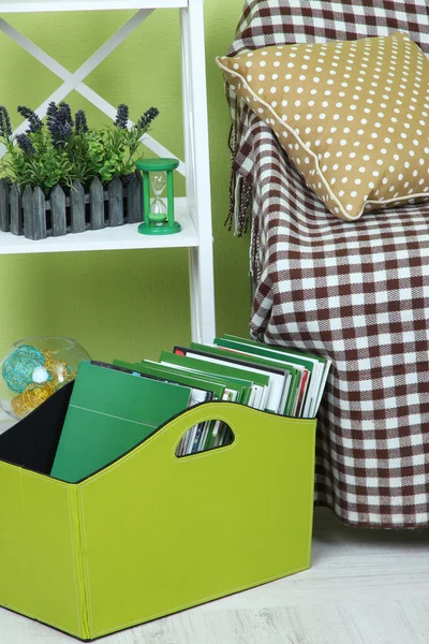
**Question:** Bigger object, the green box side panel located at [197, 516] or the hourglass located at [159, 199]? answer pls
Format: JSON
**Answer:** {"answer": "green box side panel"}

